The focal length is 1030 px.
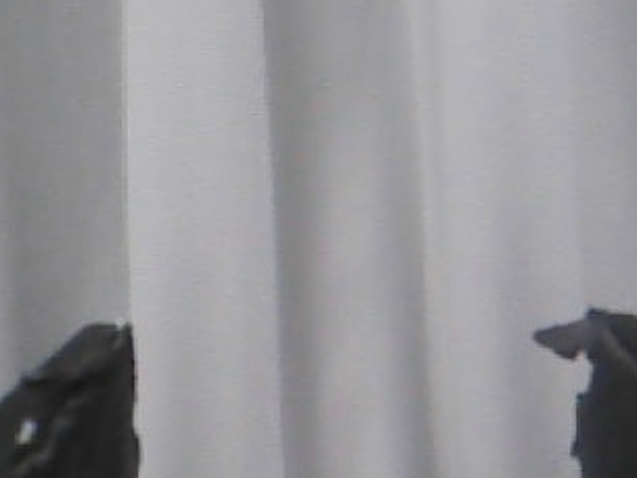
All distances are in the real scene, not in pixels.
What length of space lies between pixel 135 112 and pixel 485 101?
0.215 metres

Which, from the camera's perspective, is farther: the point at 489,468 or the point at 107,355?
the point at 489,468

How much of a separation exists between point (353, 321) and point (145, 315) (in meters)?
0.129

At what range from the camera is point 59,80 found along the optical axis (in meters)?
0.637

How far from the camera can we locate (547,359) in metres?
0.640

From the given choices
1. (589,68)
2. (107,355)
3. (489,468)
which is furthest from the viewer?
(489,468)

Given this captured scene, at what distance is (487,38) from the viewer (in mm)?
615

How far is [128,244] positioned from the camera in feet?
2.133

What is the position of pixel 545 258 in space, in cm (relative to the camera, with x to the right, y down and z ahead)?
(13.9, 1.2, 62.9)

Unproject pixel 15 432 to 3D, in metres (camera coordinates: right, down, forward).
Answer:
(-0.025, 0.016, 0.089)

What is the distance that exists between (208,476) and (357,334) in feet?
0.413

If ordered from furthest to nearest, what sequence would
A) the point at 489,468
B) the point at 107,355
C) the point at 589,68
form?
1. the point at 489,468
2. the point at 589,68
3. the point at 107,355

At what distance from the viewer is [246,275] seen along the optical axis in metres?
0.639

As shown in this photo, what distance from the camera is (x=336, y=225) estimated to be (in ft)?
2.141

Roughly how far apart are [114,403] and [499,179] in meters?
0.544

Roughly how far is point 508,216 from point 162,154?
21.5 cm

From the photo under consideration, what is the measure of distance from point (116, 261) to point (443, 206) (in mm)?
208

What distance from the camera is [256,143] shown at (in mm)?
622

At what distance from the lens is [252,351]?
64.8 cm

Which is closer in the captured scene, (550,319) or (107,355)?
(107,355)

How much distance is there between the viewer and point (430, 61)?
0.640 metres

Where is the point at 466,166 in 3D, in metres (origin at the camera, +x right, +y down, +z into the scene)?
(0.092, -0.045, 0.636)
